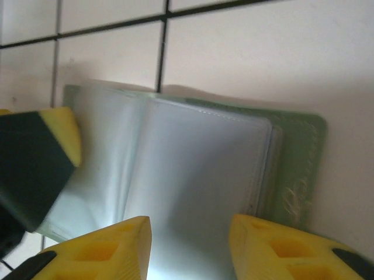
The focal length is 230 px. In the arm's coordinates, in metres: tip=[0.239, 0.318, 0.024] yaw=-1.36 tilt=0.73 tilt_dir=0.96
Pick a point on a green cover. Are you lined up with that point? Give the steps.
Green cover: pixel (298, 151)
Going straight down, the gripper lands at: (204, 220)
Gap right in the picture ≈ 0.039 m
Gap up in the picture ≈ 0.029 m
Picture right, in the arm's axes = (cos(yaw), sin(yaw)) = (cos(-1.36), sin(-1.36)) = (0.209, -0.978)
Picture up, in the arm's axes = (-sin(yaw), cos(yaw)) = (0.978, 0.209)
Move = gap right × picture right + gap up × picture up = 0.039 × (0.209, -0.978) + 0.029 × (0.978, 0.209) = (0.037, -0.032) m
Goal = tip + move = (0.239, 0.318) + (0.037, -0.032) = (0.276, 0.286) m
Distance to move = √(0.037² + (-0.032)²) = 0.049 m
Lined up (within 0.02 m)? 0.049 ≥ 0.02, so no
